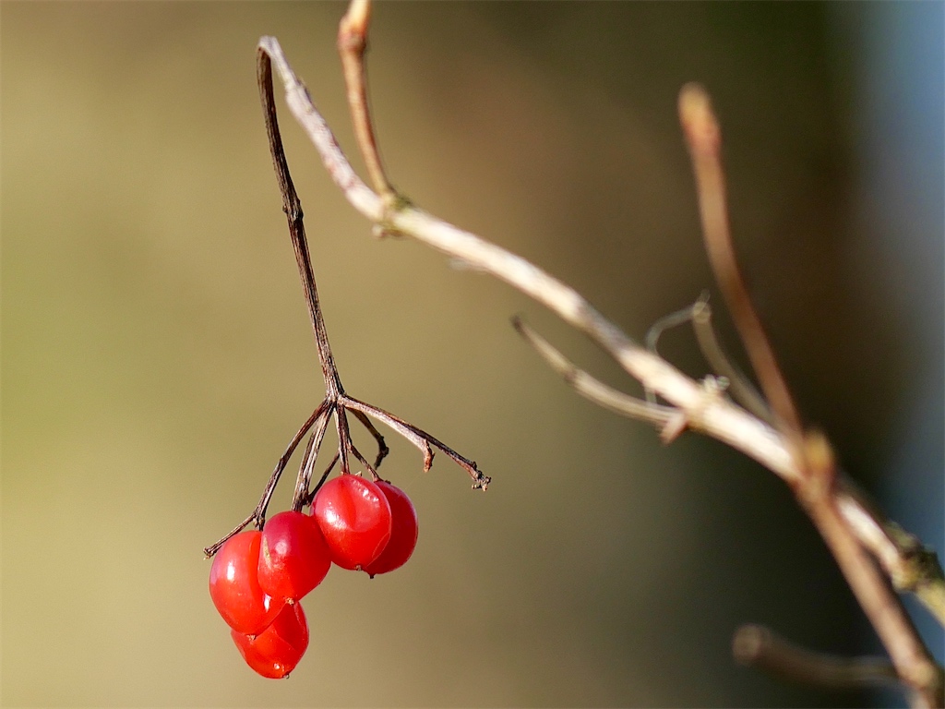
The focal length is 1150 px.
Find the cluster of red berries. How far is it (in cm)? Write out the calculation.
Position in the image: (305, 563)
Opposite edges: (231, 626), (400, 489)
Size in pixels = √((400 − 231)² + (626 − 489)²) = 218 px
Physical size ≈ 2.0 cm
Depth = focal length × physical size ÷ size in pixels = 1150 × 2.0 ÷ 218 = 10.6 cm
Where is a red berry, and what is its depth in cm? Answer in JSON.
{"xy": [241, 585], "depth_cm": 10.7}
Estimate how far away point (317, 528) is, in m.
0.11
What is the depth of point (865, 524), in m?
0.08
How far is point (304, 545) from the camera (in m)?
0.10
